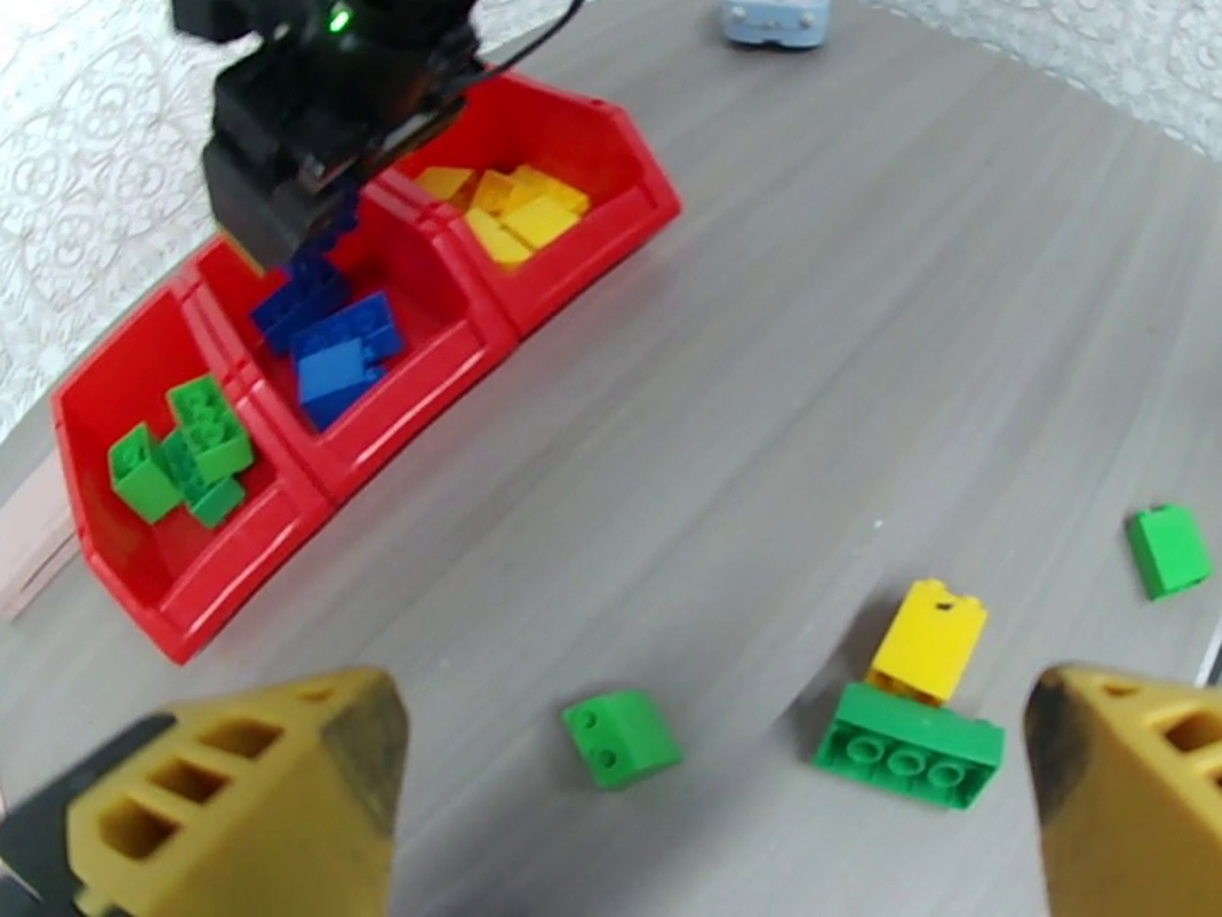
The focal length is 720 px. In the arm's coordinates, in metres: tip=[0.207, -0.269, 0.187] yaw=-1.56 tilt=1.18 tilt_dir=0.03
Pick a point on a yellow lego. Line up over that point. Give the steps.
Yellow lego: at (925, 651)
Spot straight below the gripper: (724, 818)
Error right in the picture: about 0.074 m
Error up in the picture: about 0.054 m
Picture right, in the arm's axes = (cos(yaw), sin(yaw)) = (cos(-1.56), sin(-1.56)) = (0.011, -1.000)
Picture up, in the arm's axes = (-sin(yaw), cos(yaw)) = (1.000, 0.011)
Move = error right * picture right + error up * picture up = 0.074 * (0.011, -1.000) + 0.054 * (1.000, 0.011) = (0.055, -0.073) m
New position = tip + move = (0.207, -0.269) + (0.055, -0.073) = (0.262, -0.342) m
Length of the move = sqrt(0.055^2 + (-0.073)^2) = 0.091 m
Already lined up (within 0.02 m)? 0.091 >= 0.02, so no
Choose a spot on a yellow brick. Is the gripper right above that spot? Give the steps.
Yellow brick: at (541, 219)
Spot straight below the gripper: (724, 818)
Error right in the picture: about -0.094 m
Error up in the picture: about 0.293 m
Picture right, in the arm's axes = (cos(yaw), sin(yaw)) = (cos(-1.56), sin(-1.56)) = (0.011, -1.000)
Picture up, in the arm's axes = (-sin(yaw), cos(yaw)) = (1.000, 0.011)
Move = error right * picture right + error up * picture up = -0.094 * (0.011, -1.000) + 0.293 * (1.000, 0.011) = (0.292, 0.097) m
New position = tip + move = (0.207, -0.269) + (0.292, 0.097) = (0.499, -0.172) m
Length of the move = sqrt(0.292^2 + 0.097^2) = 0.308 m
Lined up (within 0.02 m)? 0.308 >= 0.02, so no
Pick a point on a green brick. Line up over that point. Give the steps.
Green brick: at (912, 748)
Spot straight below the gripper: (724, 818)
Error right in the picture: about 0.066 m
Error up in the picture: about 0.018 m
Picture right, in the arm's axes = (cos(yaw), sin(yaw)) = (cos(-1.56), sin(-1.56)) = (0.011, -1.000)
Picture up, in the arm's axes = (-sin(yaw), cos(yaw)) = (1.000, 0.011)
Move = error right * picture right + error up * picture up = 0.066 * (0.011, -1.000) + 0.018 * (1.000, 0.011) = (0.019, -0.066) m
New position = tip + move = (0.207, -0.269) + (0.019, -0.066) = (0.226, -0.335) m
Length of the move = sqrt(0.019^2 + (-0.066)^2) = 0.069 m
Already lined up (within 0.02 m)? 0.069 >= 0.02, so no
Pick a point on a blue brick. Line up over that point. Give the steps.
Blue brick: at (366, 323)
Spot straight below the gripper: (724, 818)
Error right in the picture: about -0.190 m
Error up in the picture: about 0.234 m
Picture right, in the arm's axes = (cos(yaw), sin(yaw)) = (cos(-1.56), sin(-1.56)) = (0.011, -1.000)
Picture up, in the arm's axes = (-sin(yaw), cos(yaw)) = (1.000, 0.011)
Move = error right * picture right + error up * picture up = -0.190 * (0.011, -1.000) + 0.234 * (1.000, 0.011) = (0.232, 0.193) m
New position = tip + move = (0.207, -0.269) + (0.232, 0.193) = (0.439, -0.076) m
Length of the move = sqrt(0.232^2 + 0.193^2) = 0.302 m
Already lined up (within 0.02 m)? 0.302 >= 0.02, so no
